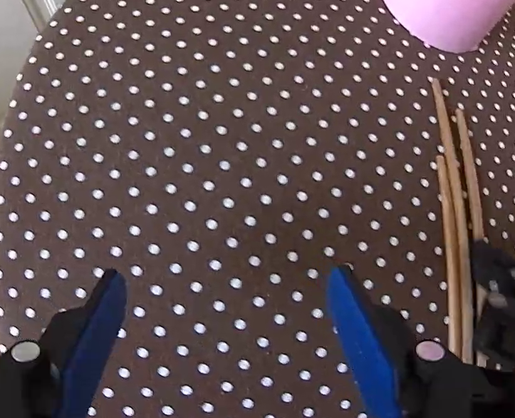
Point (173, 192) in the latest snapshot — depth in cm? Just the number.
16.6
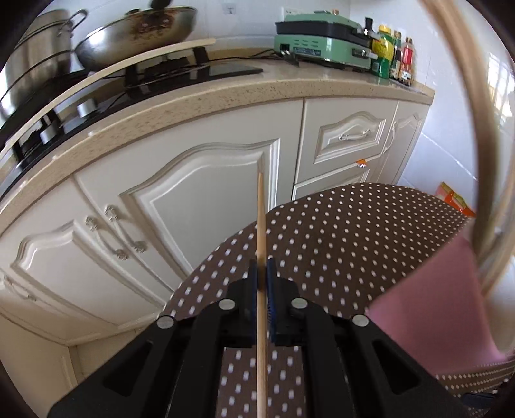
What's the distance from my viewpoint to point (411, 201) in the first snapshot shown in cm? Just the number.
18.0
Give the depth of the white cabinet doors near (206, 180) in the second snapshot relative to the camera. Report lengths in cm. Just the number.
33.5
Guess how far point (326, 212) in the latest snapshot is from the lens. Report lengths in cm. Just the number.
20.0
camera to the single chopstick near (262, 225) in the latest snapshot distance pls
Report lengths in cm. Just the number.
14.3
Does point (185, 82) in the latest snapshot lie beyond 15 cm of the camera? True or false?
True.
